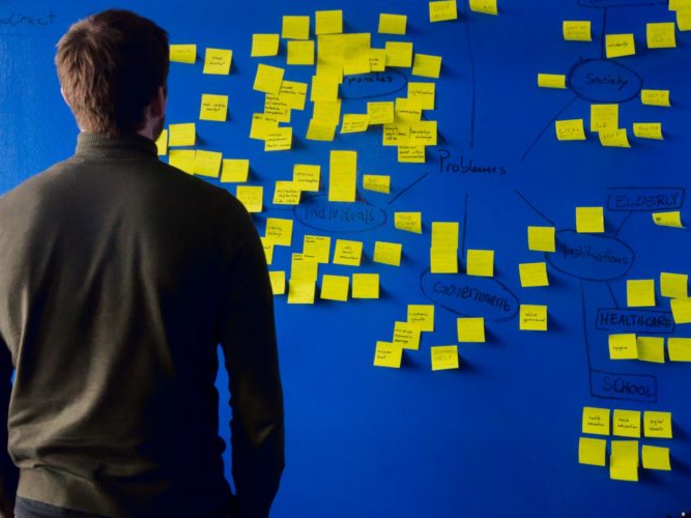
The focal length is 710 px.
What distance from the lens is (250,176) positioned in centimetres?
230

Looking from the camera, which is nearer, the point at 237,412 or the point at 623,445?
the point at 237,412

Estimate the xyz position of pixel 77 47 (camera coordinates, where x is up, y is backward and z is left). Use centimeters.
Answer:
(33, -109, 42)

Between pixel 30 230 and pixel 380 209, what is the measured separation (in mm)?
1284

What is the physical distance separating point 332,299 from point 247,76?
77 cm

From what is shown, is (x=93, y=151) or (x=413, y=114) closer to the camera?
(x=93, y=151)

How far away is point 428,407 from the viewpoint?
223 centimetres

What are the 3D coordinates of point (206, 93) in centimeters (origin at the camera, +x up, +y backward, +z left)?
(54, -230, 45)

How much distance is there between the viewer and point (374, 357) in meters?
2.24

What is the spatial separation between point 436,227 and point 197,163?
0.81m

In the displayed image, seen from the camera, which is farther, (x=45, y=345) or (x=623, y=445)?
(x=623, y=445)

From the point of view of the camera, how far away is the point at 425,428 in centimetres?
223

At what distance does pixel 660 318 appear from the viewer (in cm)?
210

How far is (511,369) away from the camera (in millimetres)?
2178

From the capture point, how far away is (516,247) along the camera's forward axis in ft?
7.08

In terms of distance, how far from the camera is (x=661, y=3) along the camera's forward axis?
6.76 ft

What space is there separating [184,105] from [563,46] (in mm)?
1205

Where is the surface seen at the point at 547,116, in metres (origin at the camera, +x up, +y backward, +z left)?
(0.43, -2.12, -0.61)

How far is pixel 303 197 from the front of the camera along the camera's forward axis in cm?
227

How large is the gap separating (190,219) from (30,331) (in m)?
0.31

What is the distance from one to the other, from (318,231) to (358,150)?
29 centimetres
